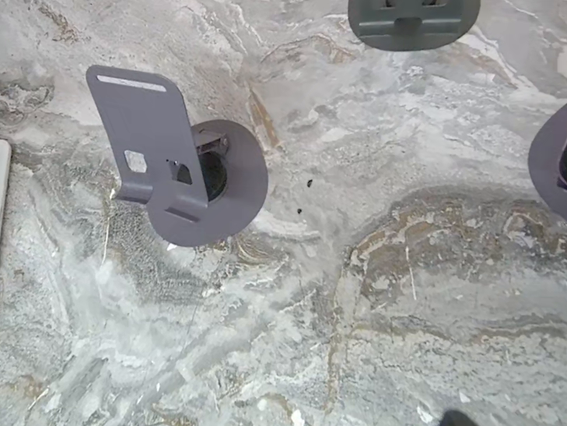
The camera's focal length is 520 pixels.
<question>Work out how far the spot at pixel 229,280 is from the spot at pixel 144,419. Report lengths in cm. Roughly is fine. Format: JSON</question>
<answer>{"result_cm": 8}</answer>
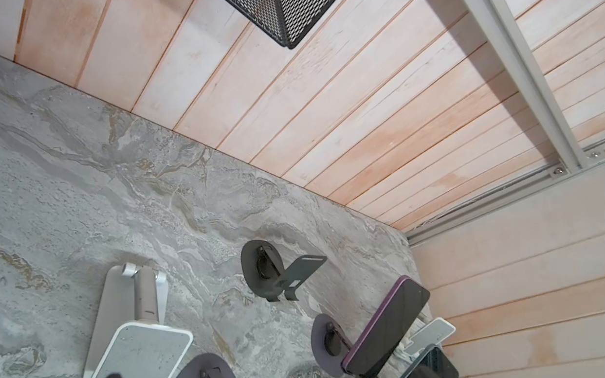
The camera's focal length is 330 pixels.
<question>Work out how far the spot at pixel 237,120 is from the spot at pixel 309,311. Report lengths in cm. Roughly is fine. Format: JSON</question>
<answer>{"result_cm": 30}</answer>
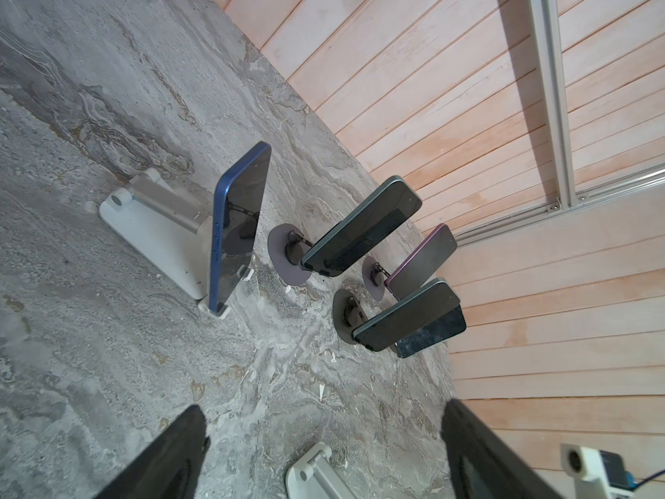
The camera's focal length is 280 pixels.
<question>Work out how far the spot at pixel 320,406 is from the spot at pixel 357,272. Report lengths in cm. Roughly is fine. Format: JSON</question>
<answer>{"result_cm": 23}</answer>
